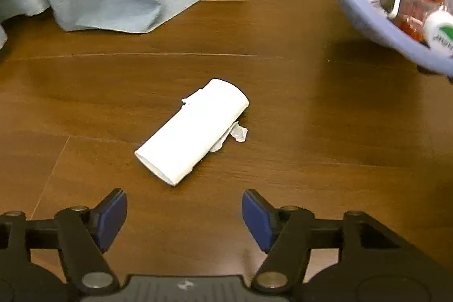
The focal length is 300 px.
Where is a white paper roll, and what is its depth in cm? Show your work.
Location: (207, 114)
Opposite edges: (176, 113), (212, 146)
Apparent span = sqrt((212 - 176)^2 + (146 - 113)^2) = 49 px
Real span ≈ 4.4 cm
Depth = focal length * real span / apparent span = 300 * 4.4 / 49 = 26.9 cm
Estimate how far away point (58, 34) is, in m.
0.48
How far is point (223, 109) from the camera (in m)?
0.27
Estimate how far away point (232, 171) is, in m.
0.26
